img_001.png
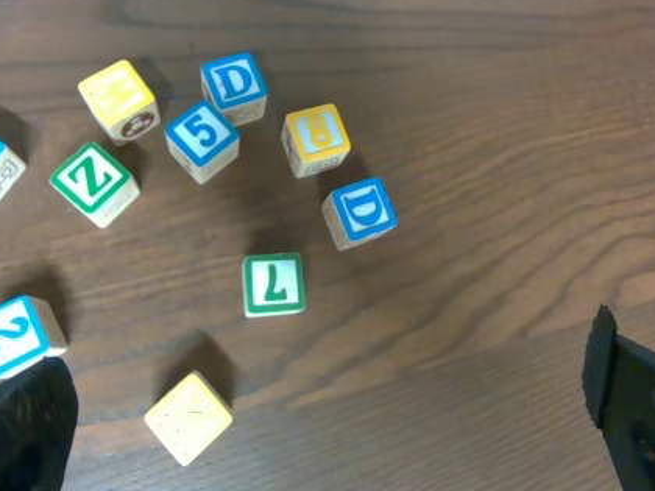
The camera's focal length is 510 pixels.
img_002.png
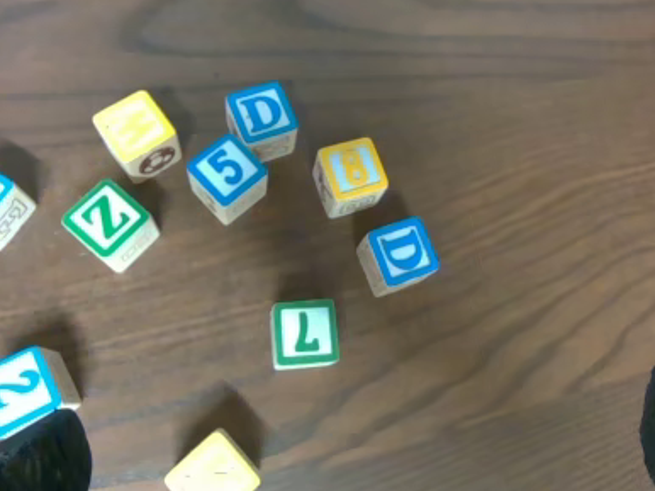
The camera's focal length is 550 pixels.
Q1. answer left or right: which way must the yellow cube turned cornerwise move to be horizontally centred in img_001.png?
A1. Right.

